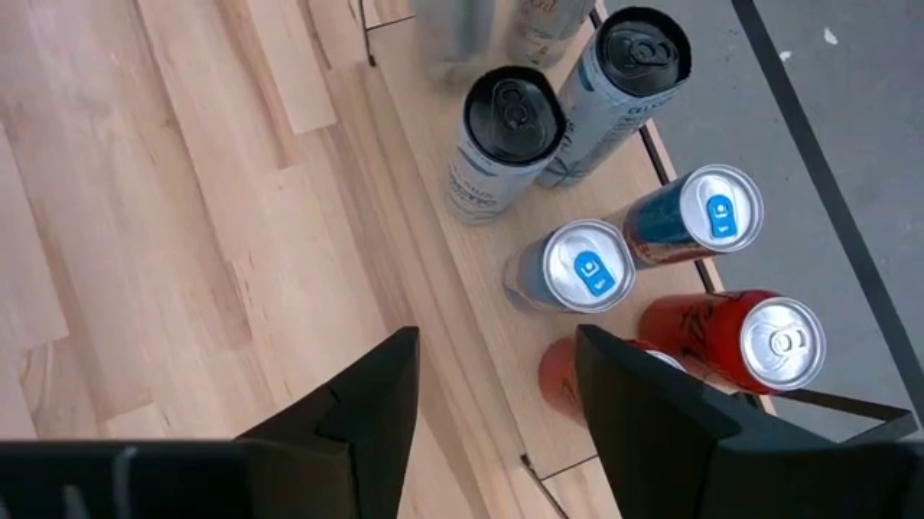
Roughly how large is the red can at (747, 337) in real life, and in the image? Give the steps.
True size ≈ 12.3 cm
Edge pixels: (647, 310), (824, 358)
Apparent size = √((824 - 647)² + (358 - 310)²) = 183 px
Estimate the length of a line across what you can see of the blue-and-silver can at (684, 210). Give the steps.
True size ≈ 4.9 cm
Edge pixels: (671, 183), (707, 255)
Apparent size = √((707 - 671)² + (255 - 183)²) = 80 px
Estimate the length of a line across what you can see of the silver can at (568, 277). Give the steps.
True size ≈ 4.9 cm
Edge pixels: (568, 224), (568, 312)
Apparent size = 312 - 224 = 88 px
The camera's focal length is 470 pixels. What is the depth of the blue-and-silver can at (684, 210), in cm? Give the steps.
Distance = focal length · true size / apparent size = 470 · 4.9 / 80 = 28.8 cm
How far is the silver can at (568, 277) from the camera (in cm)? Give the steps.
Distance = focal length · true size / apparent size = 470 · 4.9 / 88 = 26.2 cm
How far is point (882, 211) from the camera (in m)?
1.407
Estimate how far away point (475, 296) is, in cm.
38.5
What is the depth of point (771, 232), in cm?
135.8
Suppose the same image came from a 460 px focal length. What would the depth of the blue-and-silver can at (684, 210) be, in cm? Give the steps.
Distance = focal length · true size / apparent size = 460 · 4.9 / 80 = 28.2 cm
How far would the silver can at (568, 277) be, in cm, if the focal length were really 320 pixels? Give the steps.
Distance = focal length · true size / apparent size = 320 · 4.9 / 88 = 17.8 cm
